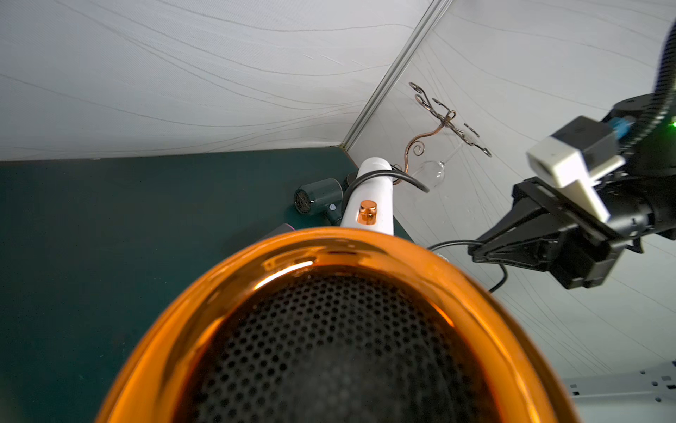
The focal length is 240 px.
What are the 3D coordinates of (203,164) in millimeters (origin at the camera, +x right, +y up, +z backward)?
(-292, 84, -531)

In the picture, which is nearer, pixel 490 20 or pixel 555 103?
pixel 555 103

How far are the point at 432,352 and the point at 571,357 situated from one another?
0.88m

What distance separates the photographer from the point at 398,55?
73.4cm

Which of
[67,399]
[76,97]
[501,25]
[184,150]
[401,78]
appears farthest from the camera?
[401,78]

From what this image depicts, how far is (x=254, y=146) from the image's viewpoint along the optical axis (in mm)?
644

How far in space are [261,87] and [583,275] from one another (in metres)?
0.59

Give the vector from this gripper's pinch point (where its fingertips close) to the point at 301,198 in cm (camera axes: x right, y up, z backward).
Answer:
(-7.7, 6.3, -47.1)

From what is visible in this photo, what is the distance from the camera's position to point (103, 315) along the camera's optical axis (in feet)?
1.02

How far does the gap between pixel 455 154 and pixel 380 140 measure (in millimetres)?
257

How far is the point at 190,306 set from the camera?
67 mm

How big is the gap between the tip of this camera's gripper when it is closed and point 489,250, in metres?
0.22

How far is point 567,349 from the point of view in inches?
24.55

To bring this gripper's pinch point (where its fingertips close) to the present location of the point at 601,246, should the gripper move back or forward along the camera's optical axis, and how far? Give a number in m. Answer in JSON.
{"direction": "forward", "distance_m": 0.112}

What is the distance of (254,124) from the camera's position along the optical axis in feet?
1.96

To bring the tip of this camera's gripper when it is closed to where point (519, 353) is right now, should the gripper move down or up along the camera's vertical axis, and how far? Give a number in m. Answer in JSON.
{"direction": "up", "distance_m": 0.016}

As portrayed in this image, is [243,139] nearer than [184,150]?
No

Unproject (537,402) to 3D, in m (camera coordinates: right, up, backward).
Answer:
(0.044, -0.040, -0.051)

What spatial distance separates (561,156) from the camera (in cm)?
19.2

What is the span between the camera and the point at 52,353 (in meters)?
0.27

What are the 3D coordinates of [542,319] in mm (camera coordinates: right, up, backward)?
(570, -296, -647)

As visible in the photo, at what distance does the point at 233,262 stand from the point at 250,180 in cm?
53.1

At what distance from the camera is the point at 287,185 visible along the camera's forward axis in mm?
626

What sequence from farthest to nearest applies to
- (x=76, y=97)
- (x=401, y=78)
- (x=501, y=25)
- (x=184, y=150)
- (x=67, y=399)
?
(x=401, y=78), (x=501, y=25), (x=184, y=150), (x=76, y=97), (x=67, y=399)

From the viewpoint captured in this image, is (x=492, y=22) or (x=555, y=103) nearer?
(x=555, y=103)

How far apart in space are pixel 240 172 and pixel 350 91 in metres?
0.41

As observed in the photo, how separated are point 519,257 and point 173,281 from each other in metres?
0.46
